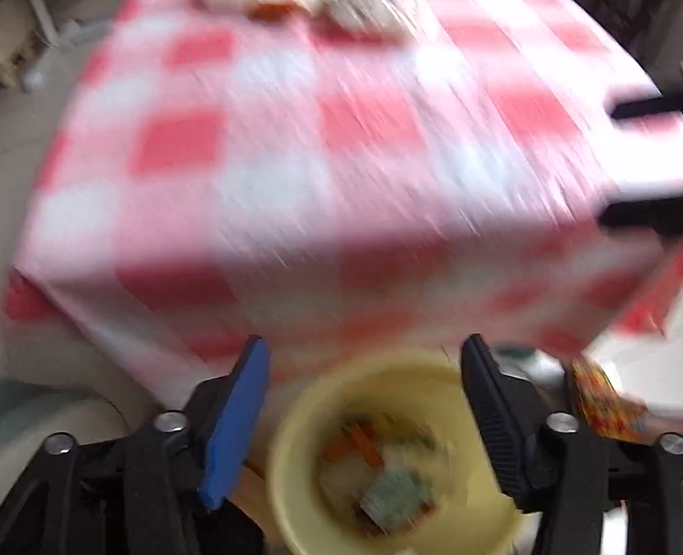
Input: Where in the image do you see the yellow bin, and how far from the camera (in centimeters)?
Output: 398,477, 44.3 centimetres
